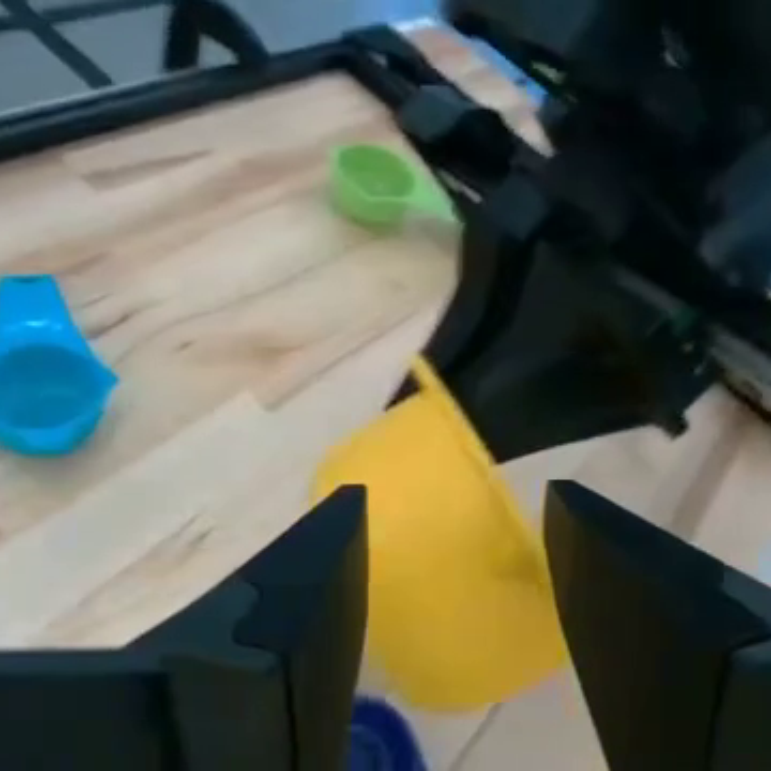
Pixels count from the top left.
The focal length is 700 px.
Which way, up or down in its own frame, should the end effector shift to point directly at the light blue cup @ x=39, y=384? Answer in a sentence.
In the tool frame, pointing straight at the light blue cup @ x=39, y=384 requires the gripper to move down.
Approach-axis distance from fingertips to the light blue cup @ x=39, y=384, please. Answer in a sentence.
The along-axis distance from the fingertips to the light blue cup @ x=39, y=384 works out to 9.4 inches.
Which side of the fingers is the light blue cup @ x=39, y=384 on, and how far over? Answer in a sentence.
Relative to the jaws, the side-to-side position of the light blue cup @ x=39, y=384 is 7.5 inches to the left.
